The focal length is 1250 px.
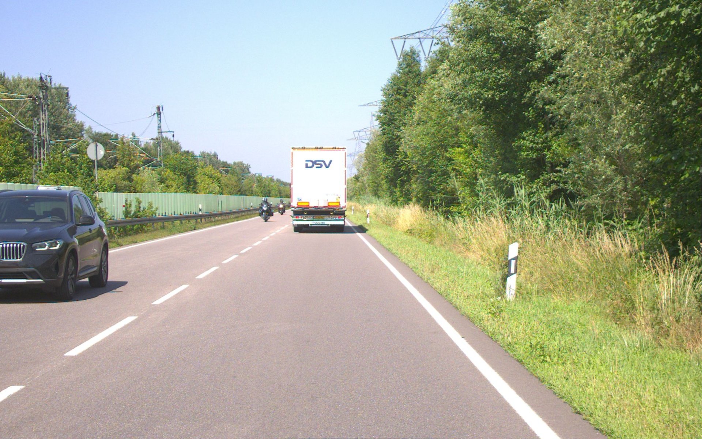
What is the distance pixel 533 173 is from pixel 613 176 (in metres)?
6.62

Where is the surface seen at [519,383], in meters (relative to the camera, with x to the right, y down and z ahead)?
(1.42, 1.39, 10.46)

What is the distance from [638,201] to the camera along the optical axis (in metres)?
28.7

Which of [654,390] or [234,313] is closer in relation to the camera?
[654,390]

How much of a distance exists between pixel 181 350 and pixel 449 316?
489 cm

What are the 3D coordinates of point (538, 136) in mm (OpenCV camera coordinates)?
(5234, -2160, 34538)

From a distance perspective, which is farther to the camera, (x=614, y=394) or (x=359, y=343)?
(x=359, y=343)

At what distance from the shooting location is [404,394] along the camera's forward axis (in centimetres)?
991

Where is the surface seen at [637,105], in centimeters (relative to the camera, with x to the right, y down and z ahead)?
(540, -203, 2348)

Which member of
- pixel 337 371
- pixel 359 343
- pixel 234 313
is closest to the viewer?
pixel 337 371

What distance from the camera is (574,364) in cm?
1089

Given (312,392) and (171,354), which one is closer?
(312,392)

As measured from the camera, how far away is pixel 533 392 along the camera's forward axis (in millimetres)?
9973

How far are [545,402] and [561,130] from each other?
2130 centimetres

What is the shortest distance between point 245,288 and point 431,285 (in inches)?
130

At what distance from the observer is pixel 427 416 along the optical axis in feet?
29.1

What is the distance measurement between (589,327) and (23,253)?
8.84 meters

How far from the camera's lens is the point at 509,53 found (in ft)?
112

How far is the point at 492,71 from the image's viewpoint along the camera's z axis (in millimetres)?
35245

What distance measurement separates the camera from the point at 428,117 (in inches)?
2805

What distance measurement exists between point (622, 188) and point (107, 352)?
1744 cm

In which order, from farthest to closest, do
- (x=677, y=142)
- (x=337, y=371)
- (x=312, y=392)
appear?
(x=677, y=142)
(x=337, y=371)
(x=312, y=392)

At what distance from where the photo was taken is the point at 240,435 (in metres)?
8.18
